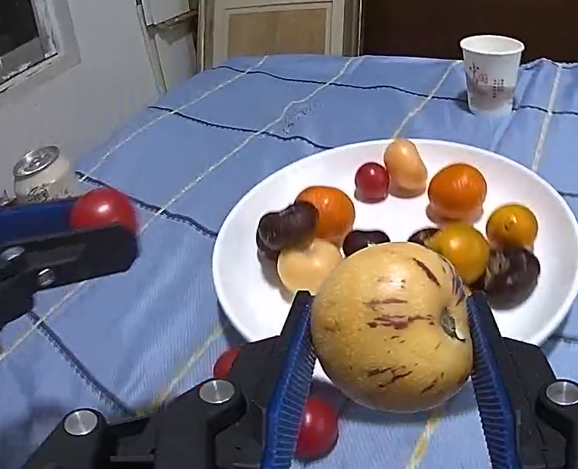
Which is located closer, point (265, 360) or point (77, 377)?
point (265, 360)

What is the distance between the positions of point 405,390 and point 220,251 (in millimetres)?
244

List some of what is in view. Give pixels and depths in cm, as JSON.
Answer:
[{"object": "yellow purple-streaked melon", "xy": [394, 325], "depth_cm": 9.7}]

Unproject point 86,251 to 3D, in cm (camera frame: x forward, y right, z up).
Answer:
(15.1, -7.1, -0.7)

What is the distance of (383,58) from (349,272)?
63.3 cm

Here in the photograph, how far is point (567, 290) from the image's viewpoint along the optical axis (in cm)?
24.2

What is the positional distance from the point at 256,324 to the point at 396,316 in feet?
0.659

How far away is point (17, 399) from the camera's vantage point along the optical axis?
0.977ft

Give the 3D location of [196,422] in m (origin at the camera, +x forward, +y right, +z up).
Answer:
(0.076, -0.017, -0.032)

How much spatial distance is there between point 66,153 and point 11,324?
119.4 centimetres

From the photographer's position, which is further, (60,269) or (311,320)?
(60,269)

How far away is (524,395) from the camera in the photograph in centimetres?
7.4

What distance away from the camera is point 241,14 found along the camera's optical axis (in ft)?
4.888

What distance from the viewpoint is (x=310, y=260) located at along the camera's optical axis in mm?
301

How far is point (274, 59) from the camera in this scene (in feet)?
2.467

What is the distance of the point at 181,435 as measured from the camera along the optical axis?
0.238ft

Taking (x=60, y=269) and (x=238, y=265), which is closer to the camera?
(x=60, y=269)

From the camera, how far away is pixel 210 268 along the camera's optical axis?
37.6 centimetres
